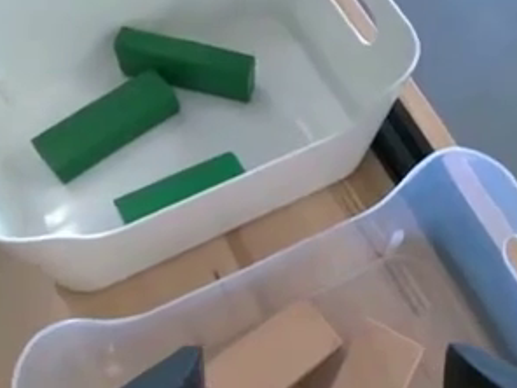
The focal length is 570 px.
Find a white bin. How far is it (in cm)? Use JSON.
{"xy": [9, 18], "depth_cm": 27.8}
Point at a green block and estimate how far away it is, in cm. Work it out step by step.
Position in the image: (137, 105)
Edge pixels: (48, 162), (168, 85)
Apparent span = √((168 − 48)² + (162 − 85)²) = 143 px
Physical span ≈ 7.5 cm
Depth = focal length × physical span ÷ apparent span = 570 × 7.5 ÷ 143 = 29.9 cm
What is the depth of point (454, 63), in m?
1.435
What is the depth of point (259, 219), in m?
0.298
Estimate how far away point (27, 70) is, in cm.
30.8
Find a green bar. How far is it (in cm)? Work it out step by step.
Position in the image: (130, 201)
Edge pixels: (119, 212), (237, 161)
Apparent span = √((237 − 119)² + (212 − 161)²) = 129 px
Physical span ≈ 6.2 cm
Depth = focal length × physical span ÷ apparent span = 570 × 6.2 ÷ 129 = 27.4 cm
